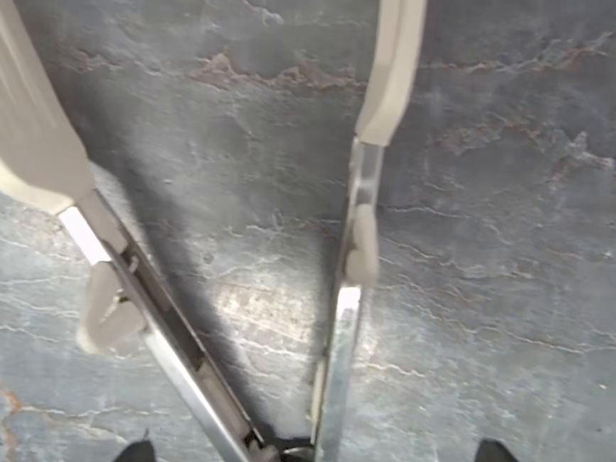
From where the camera sits, does the point at (563, 307) lie nearer than the point at (3, 181)? Yes or no?
No
The point at (593, 54) from the point at (3, 181), distance (inches)?
7.2 in
In three-dimensional space, how far apart are the point at (568, 135) and the point at (132, 106) (inches)?
5.8 in
Please give distance of the point at (147, 233) from the point at (563, 307). Answer in inches.
6.0 in
What's the camera's distance to the point at (132, 106) (inches)?
6.1 in
What's the camera depth reading for the point at (568, 135) (inches)?
6.4 in
Range to the point at (147, 233) (inches)?
6.5 in
Distance of the point at (593, 54) from the lens (inches)?
6.2 in
